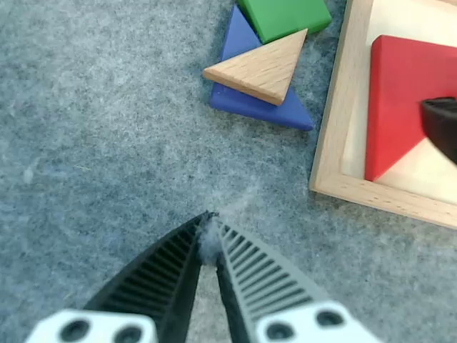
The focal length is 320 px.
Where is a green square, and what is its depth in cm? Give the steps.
Pixel: (285, 16)
Edge pixels: (249, 22), (330, 22)
Size in pixels = 330 - 249 = 81 px
Physical size ≈ 3.7 cm
Depth = focal length × physical size / size in pixels = 320 × 3.7 / 81 = 14.6 cm
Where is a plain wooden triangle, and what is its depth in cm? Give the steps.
Pixel: (260, 68)
Edge pixels: (253, 49), (275, 104)
Size in pixels = √((275 - 253)² + (104 - 49)²) = 59 px
Physical size ≈ 2.4 cm
Depth = focal length × physical size / size in pixels = 320 × 2.4 / 59 = 13.0 cm
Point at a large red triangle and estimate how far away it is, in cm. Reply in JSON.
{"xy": [400, 100], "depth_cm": 14.4}
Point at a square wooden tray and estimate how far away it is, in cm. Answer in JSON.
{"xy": [335, 136], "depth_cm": 14.0}
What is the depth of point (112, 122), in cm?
14.1
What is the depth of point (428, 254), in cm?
14.5
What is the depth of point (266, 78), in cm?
13.1
